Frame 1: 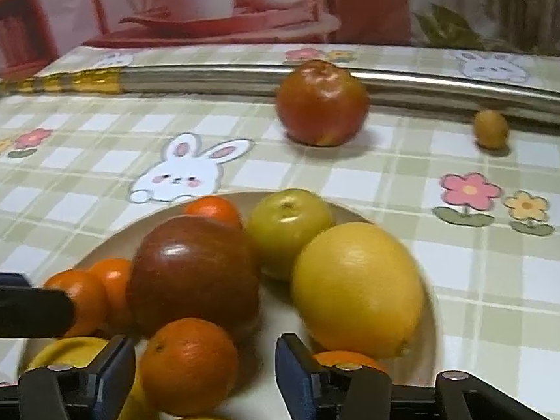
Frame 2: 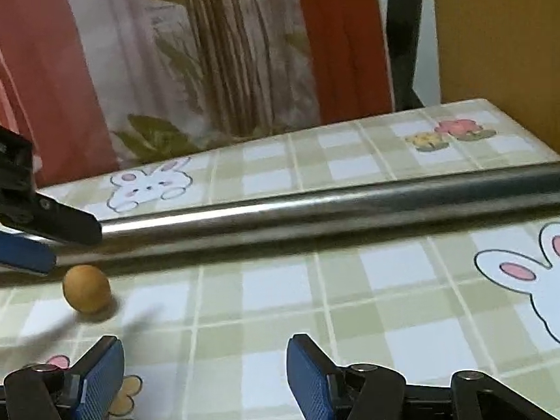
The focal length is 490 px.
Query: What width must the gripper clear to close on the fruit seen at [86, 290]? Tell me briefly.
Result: The fruit seen at [86, 290]: about 27 mm.
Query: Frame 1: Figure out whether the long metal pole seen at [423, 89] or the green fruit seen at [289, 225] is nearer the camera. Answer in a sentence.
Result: The green fruit is closer to the camera.
